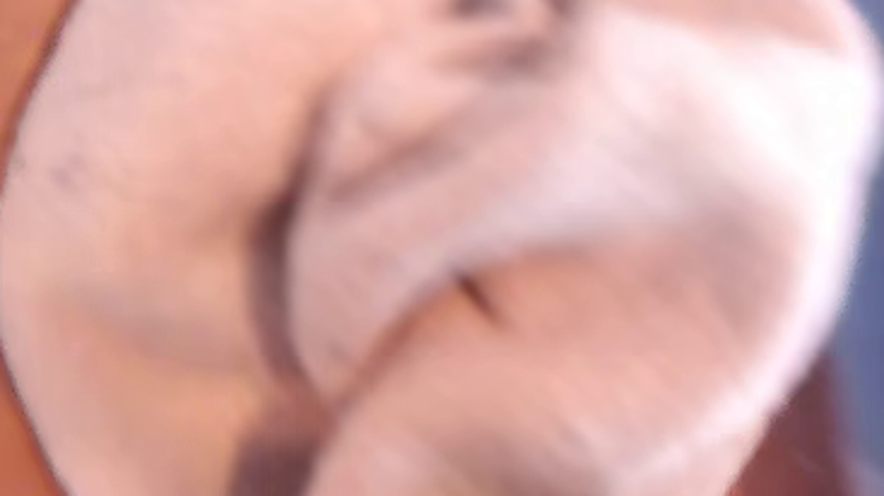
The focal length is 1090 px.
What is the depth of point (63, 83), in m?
0.128
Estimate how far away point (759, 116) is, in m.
0.136
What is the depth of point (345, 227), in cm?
13.0
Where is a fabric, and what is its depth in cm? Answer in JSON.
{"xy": [413, 258], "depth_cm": 12.9}
